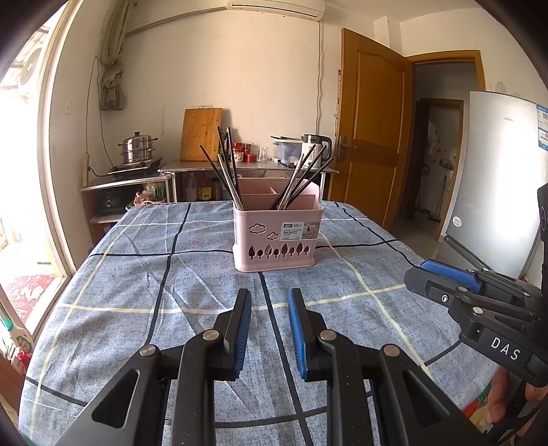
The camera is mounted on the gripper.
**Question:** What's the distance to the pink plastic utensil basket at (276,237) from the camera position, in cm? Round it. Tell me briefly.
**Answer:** From the lens, the pink plastic utensil basket at (276,237) is about 35 centimetres away.

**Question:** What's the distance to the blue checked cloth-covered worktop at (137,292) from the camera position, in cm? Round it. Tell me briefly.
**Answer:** From the lens, the blue checked cloth-covered worktop at (137,292) is about 28 centimetres away.

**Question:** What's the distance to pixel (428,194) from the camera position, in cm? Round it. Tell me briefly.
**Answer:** From the lens, pixel (428,194) is about 291 centimetres away.

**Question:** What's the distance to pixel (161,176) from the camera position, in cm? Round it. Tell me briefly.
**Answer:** From the lens, pixel (161,176) is about 114 centimetres away.

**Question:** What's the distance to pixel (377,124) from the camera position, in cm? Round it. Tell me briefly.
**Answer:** From the lens, pixel (377,124) is about 137 centimetres away.

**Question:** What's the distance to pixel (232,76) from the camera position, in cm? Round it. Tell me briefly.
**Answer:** From the lens, pixel (232,76) is about 132 centimetres away.

